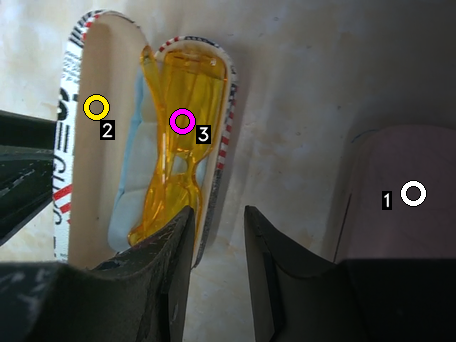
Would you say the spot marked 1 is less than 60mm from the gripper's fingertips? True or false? false
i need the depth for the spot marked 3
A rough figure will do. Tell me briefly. The z-distance from the camera to the spot marked 3 is 175mm.
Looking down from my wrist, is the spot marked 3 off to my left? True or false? true
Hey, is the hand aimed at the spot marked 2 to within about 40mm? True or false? false
